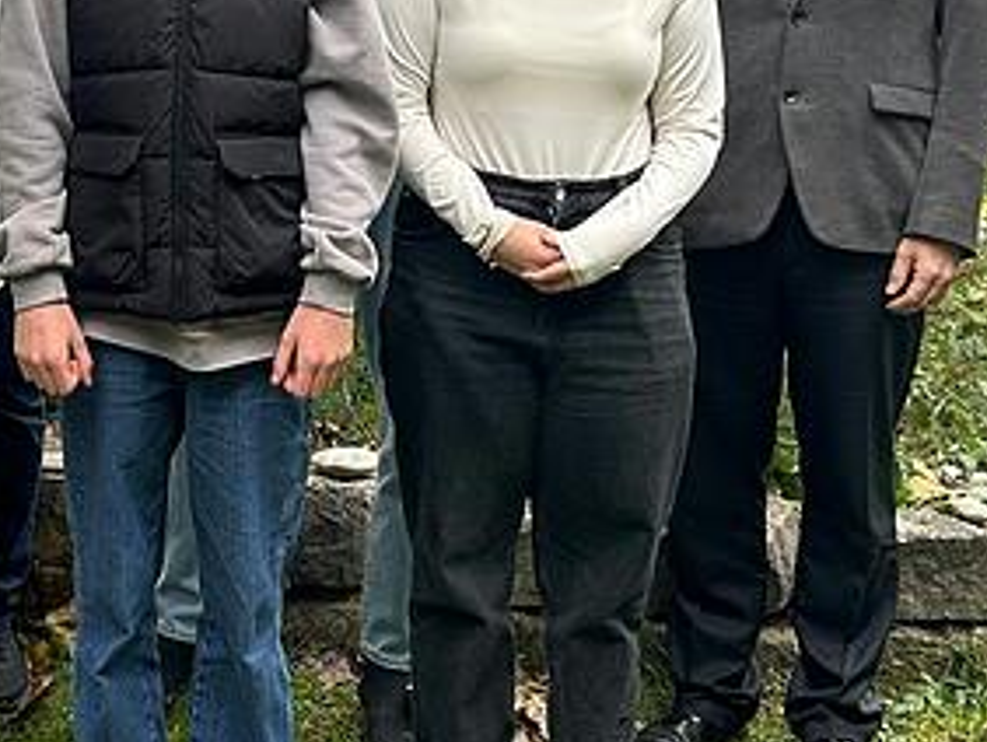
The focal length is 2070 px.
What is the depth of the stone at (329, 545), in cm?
468.0
